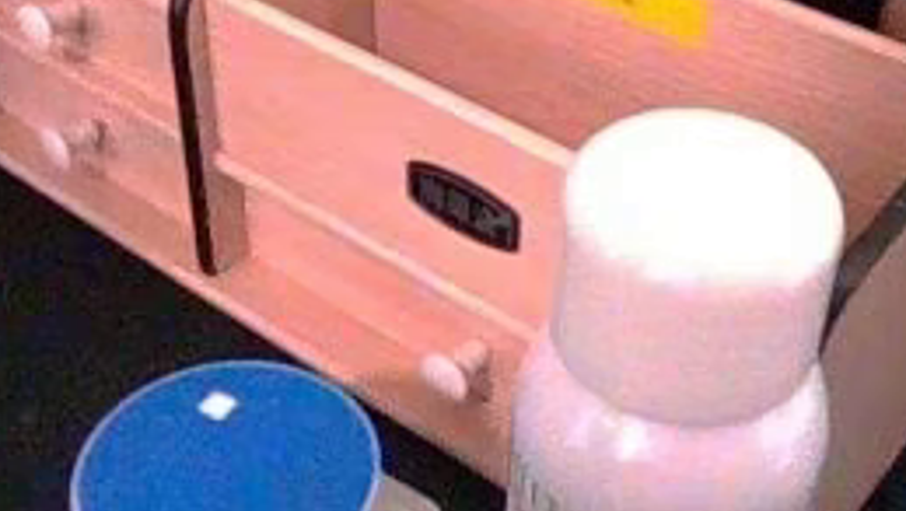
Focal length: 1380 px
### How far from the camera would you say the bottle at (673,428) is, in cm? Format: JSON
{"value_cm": 17.2}

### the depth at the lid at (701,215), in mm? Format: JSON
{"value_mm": 164}

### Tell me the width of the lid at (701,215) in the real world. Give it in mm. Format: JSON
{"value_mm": 32}

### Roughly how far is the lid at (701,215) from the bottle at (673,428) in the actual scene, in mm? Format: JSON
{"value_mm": 28}

